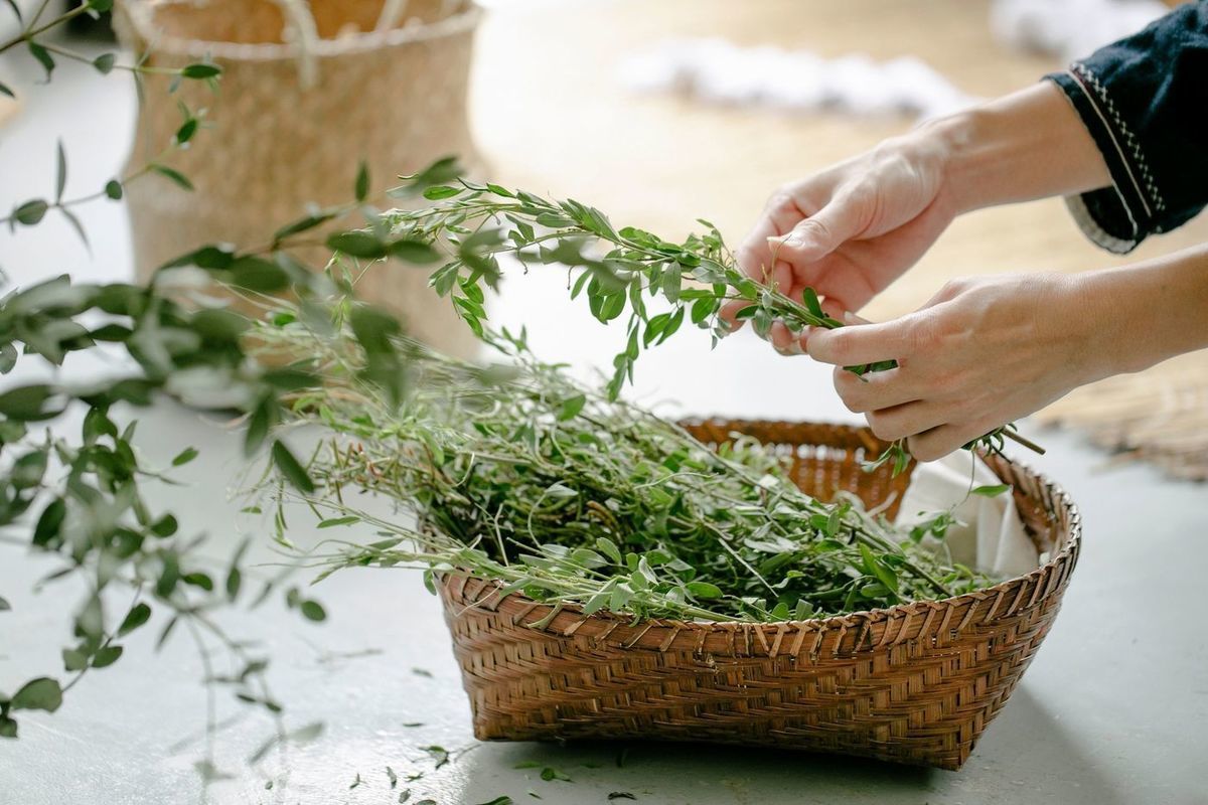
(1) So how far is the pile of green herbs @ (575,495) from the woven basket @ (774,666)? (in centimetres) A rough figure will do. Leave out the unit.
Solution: 19
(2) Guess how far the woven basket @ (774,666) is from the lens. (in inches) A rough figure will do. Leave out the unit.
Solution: 41
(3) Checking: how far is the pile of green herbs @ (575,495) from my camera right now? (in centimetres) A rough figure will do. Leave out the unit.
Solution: 117
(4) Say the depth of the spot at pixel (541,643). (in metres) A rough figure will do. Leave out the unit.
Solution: 1.07
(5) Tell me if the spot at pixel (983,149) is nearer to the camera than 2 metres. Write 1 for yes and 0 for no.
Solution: 1
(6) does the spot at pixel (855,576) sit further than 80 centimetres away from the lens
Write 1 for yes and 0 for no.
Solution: 1
